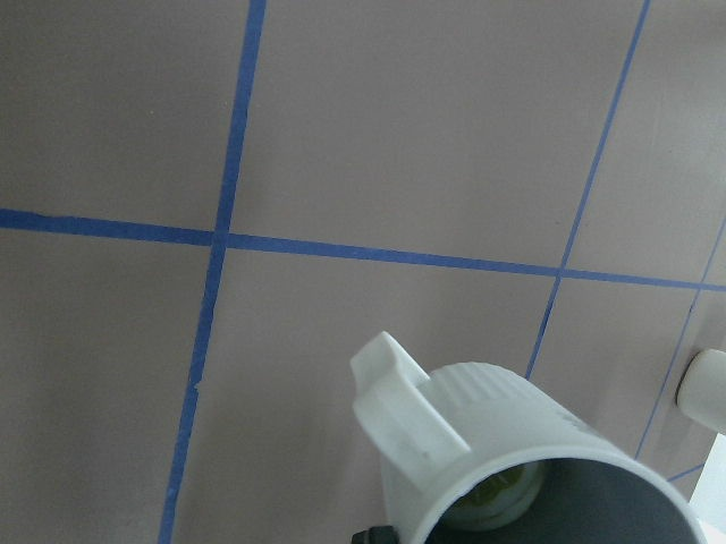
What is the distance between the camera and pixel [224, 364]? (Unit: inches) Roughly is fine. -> 14 inches.
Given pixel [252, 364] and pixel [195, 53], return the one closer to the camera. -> Pixel [195, 53].
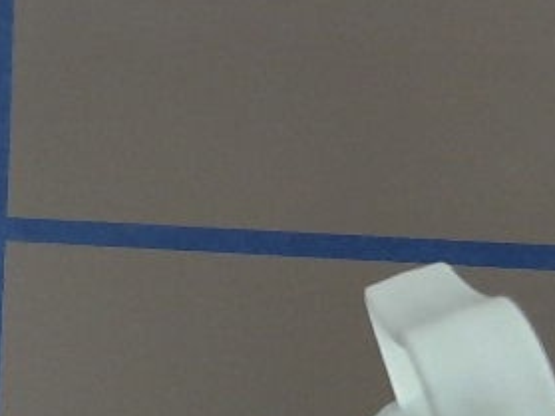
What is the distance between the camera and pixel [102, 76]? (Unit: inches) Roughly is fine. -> 15 inches.
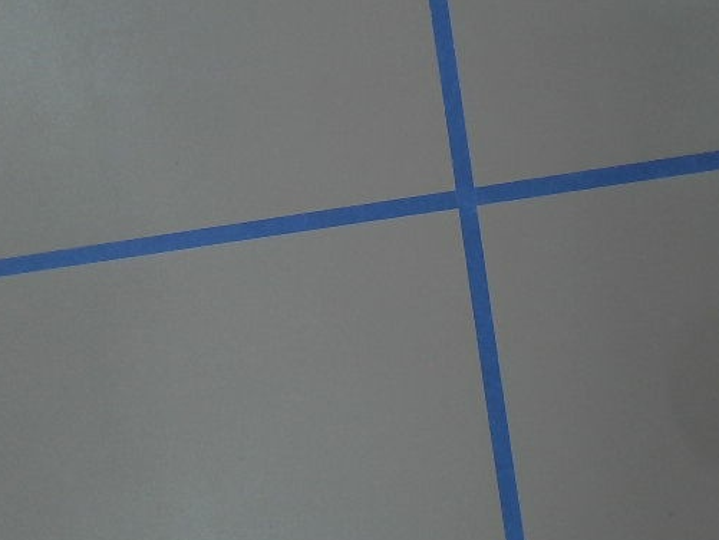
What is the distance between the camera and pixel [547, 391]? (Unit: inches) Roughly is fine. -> 14 inches.
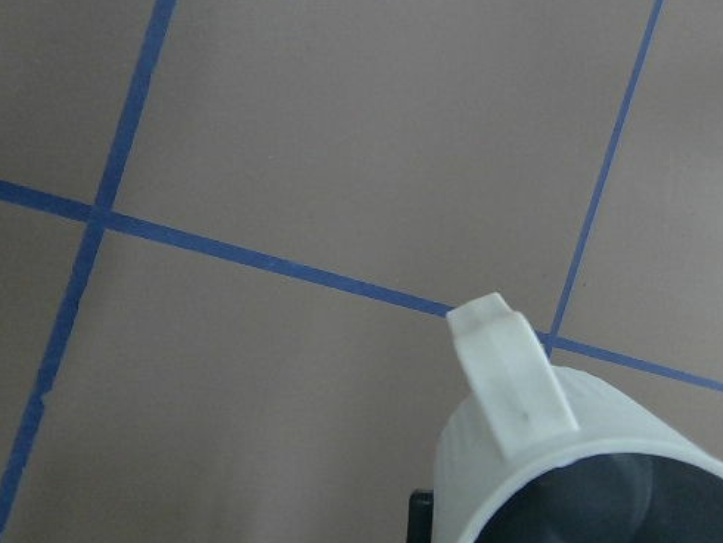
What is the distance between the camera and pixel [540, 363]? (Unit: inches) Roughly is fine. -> 6 inches.
